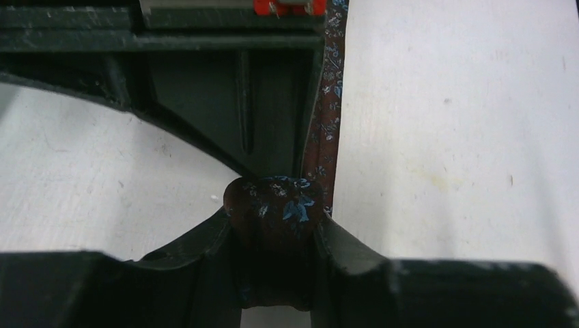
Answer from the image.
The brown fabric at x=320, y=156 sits 3 centimetres from the gripper's fingertips.
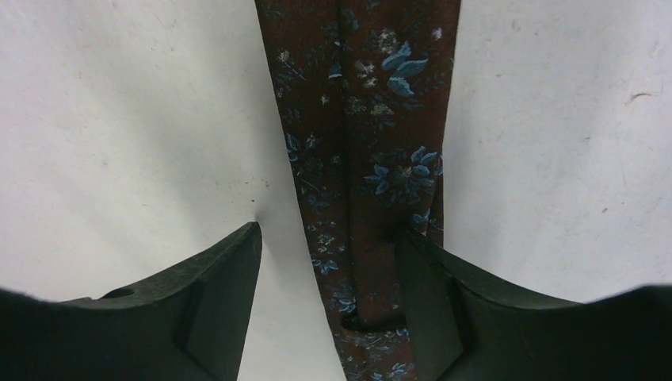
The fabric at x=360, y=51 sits 8 centimetres from the gripper's fingertips.
